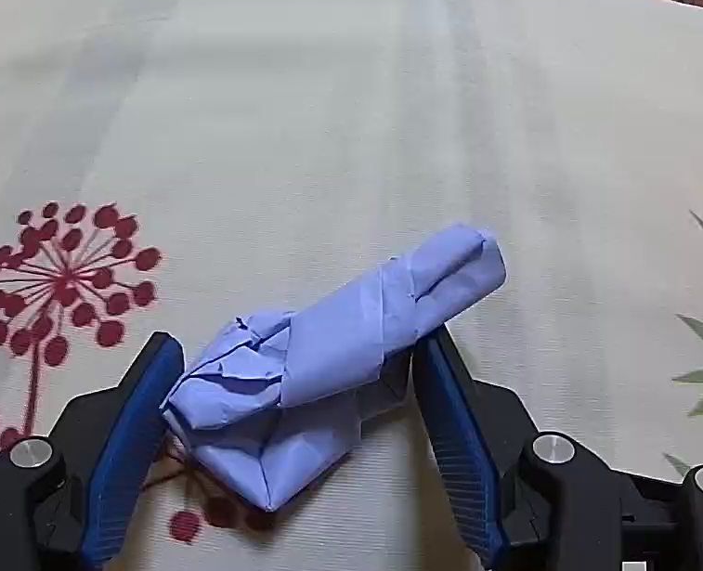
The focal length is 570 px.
Please compare the surface at (651, 121) and the surface at (127, 408) and say which is nearer to the camera.
the surface at (127, 408)
Say the depth of the surface at (435, 188).
16.0cm
Compute the depth of the surface at (638, 412) in camera coordinates.
12.5cm
